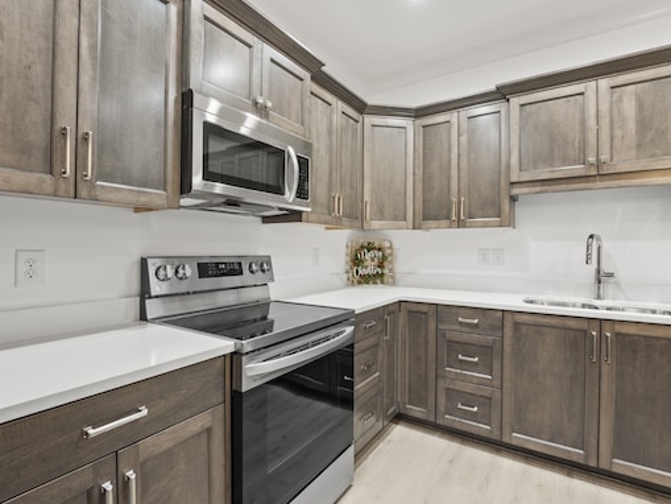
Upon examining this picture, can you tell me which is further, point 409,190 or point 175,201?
point 409,190

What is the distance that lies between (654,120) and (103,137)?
269 cm

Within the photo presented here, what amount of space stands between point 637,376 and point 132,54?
8.71ft

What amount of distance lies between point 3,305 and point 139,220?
580 millimetres

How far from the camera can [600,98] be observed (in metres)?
2.33

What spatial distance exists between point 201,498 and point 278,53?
193 cm

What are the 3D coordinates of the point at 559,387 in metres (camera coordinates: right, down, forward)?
(1.23, 0.74, 2.20)

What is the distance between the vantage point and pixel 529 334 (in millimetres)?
2279

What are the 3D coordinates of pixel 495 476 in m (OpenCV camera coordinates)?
(0.86, 1.21, 2.16)

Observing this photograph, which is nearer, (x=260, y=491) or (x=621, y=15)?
(x=260, y=491)

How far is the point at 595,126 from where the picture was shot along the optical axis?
2.35 metres

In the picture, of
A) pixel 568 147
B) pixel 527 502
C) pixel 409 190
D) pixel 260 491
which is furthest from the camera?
pixel 409 190

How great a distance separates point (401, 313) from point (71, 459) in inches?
79.9

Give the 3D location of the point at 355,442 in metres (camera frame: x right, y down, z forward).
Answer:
(0.11, 1.05, 2.20)

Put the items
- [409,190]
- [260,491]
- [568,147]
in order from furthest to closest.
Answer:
[409,190] > [568,147] > [260,491]

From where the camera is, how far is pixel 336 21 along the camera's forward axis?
8.63 feet

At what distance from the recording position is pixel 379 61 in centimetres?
314

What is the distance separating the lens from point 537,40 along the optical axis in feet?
9.11

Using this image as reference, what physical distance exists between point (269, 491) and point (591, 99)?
2.63 meters

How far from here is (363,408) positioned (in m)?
2.28

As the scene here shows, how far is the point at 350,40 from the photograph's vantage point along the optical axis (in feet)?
9.36

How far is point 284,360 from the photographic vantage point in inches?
59.2

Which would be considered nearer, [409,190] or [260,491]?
[260,491]
